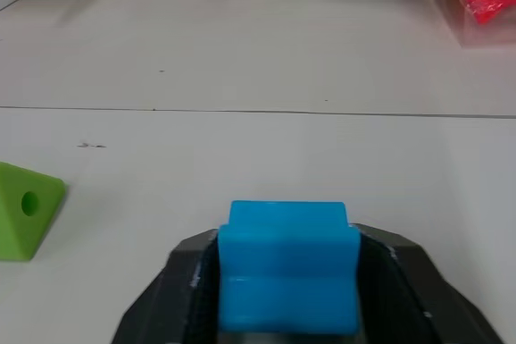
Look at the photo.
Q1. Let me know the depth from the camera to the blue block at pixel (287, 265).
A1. That's 3 in.

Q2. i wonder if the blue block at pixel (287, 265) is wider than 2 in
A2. no

